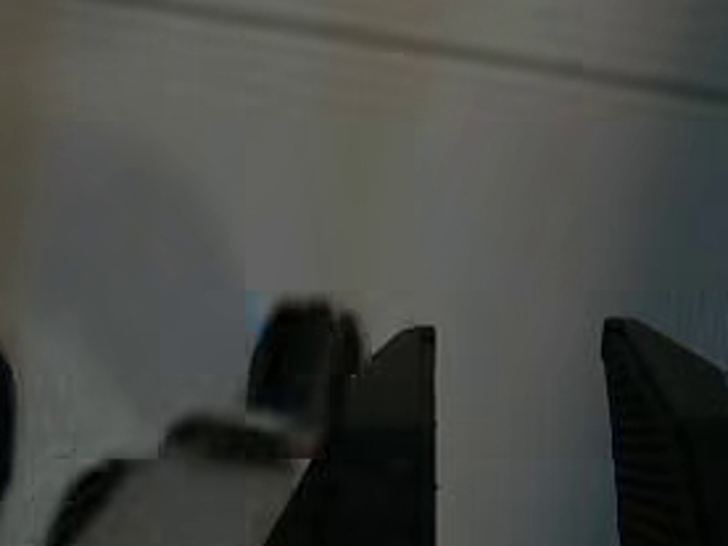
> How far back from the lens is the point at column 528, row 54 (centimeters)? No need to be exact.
66 centimeters
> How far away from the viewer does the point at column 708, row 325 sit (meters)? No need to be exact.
0.67 meters
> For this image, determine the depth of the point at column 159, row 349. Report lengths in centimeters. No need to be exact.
68 centimeters
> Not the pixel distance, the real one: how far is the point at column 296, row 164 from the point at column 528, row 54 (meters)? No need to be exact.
0.16 meters
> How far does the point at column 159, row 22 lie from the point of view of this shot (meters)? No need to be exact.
0.66 meters
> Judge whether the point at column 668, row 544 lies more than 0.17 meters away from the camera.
nope
